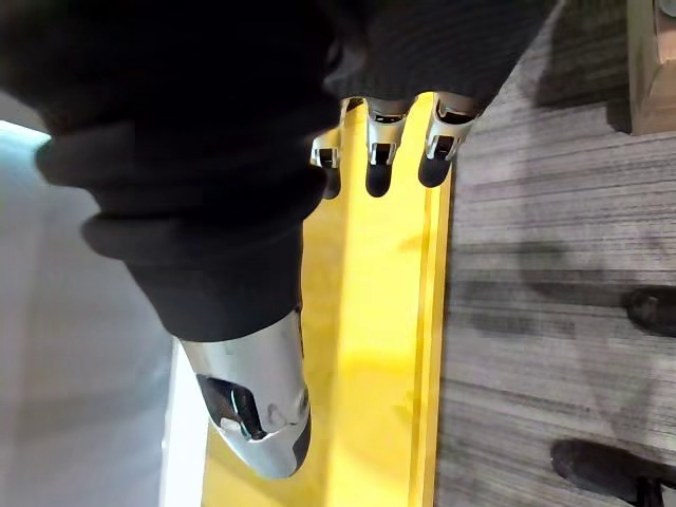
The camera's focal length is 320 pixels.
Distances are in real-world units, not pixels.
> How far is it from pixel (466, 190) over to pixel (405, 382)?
My estimate is 39.8 cm.
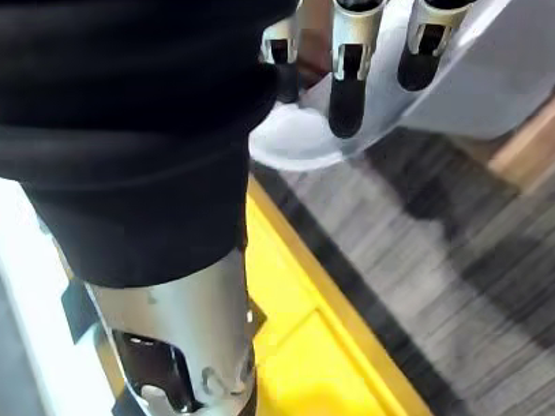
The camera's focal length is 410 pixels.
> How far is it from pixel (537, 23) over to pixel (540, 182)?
My estimate is 42.8 cm.
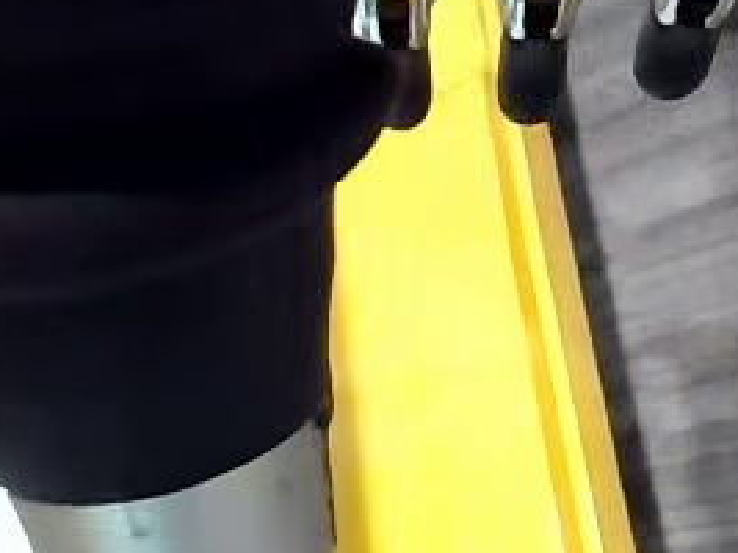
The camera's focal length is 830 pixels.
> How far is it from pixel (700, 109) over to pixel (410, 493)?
My estimate is 38.2 cm.
